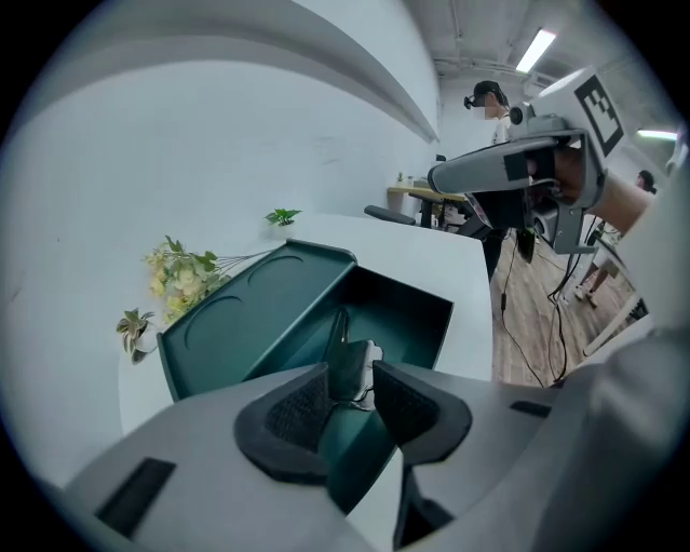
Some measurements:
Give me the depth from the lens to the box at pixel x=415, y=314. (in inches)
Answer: 7.8 inches
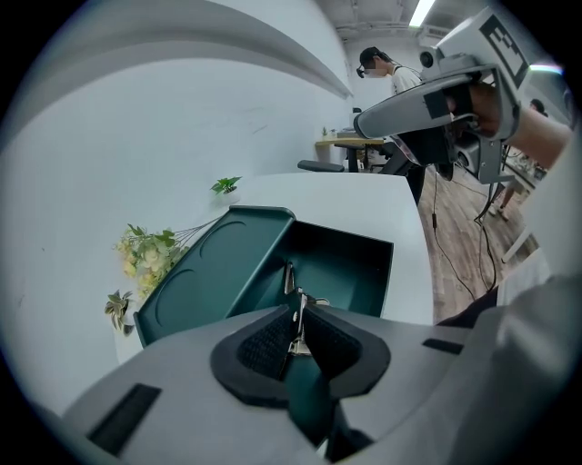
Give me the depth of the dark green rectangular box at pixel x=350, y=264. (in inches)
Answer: 7.3 inches
